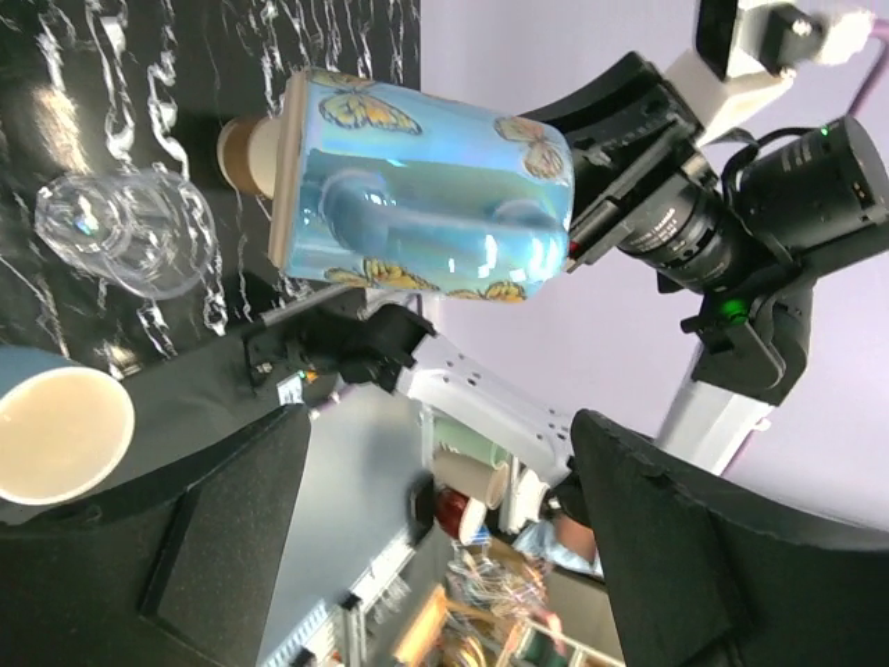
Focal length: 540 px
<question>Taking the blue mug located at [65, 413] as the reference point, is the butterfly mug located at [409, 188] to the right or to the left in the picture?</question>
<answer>right</answer>
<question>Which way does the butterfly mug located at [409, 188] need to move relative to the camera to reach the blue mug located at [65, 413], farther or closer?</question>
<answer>farther</answer>
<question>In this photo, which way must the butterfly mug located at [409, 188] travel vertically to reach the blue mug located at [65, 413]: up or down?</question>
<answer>down</answer>
